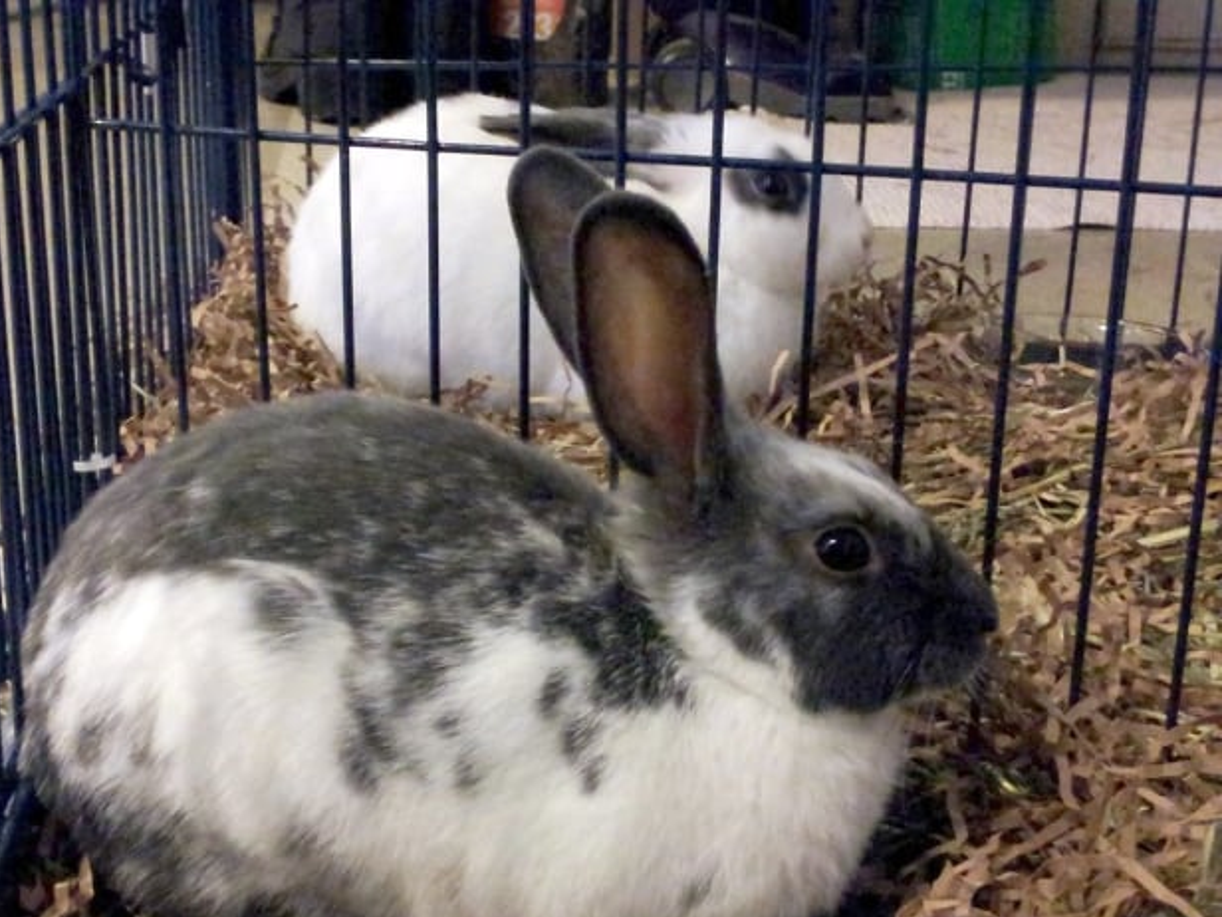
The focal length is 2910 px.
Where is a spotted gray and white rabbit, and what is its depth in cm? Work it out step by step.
Position in the image: (498, 650)
Edges: (30, 721), (982, 586)
Apparent span = √((982 − 30)² + (721 − 586)²) = 962 px
Physical span ≈ 35.3 cm
Distance from the camera = focal length × physical span / apparent span = 2910 × 35.3 / 962 = 106.8 cm
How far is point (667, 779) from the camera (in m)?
1.058
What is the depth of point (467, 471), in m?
1.102
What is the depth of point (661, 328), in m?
1.045
